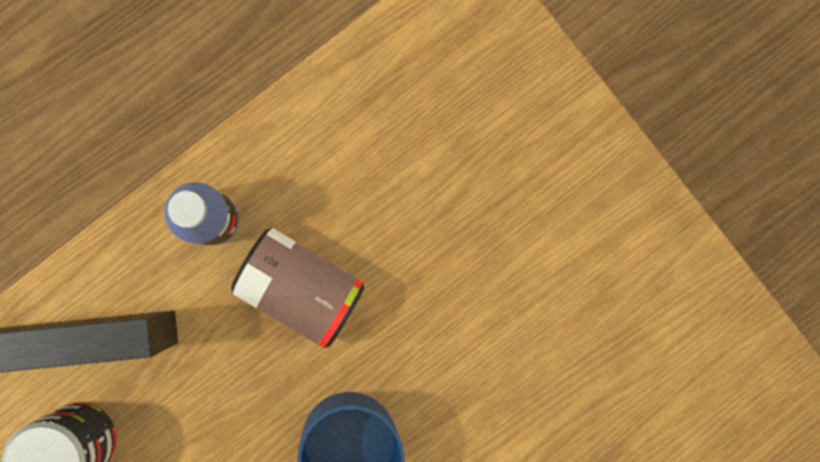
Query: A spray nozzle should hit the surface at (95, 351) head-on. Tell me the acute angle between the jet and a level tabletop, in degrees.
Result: 90 degrees
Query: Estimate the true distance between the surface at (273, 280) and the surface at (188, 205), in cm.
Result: 11.4 centimetres
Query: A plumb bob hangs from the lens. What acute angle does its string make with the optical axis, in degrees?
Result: 6 degrees
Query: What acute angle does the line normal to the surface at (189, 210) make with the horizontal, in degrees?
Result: 90 degrees
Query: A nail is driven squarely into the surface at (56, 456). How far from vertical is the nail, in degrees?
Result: 0 degrees
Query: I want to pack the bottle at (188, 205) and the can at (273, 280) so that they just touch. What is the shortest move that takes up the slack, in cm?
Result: 2.9 centimetres
